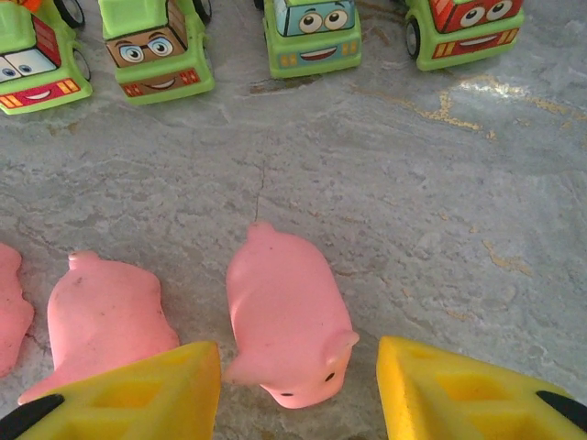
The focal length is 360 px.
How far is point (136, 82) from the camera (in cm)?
11.0
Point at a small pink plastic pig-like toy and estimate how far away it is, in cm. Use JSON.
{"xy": [284, 321], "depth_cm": 8.5}
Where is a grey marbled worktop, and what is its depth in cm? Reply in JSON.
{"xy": [477, 183], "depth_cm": 11.0}
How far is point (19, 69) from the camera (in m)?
0.109
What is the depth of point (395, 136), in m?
0.115
